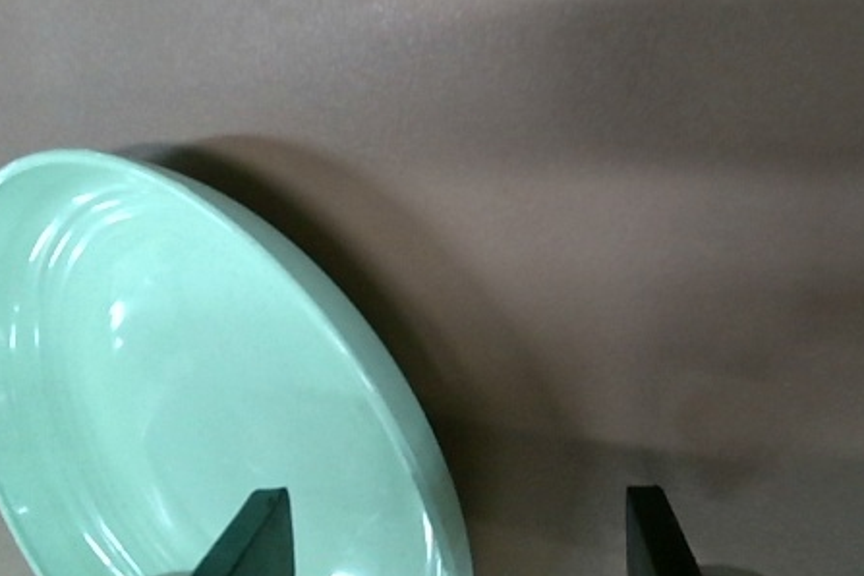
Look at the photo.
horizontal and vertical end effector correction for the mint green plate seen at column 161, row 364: 9 centimeters left, 2 centimeters up
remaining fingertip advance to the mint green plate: 6 centimeters
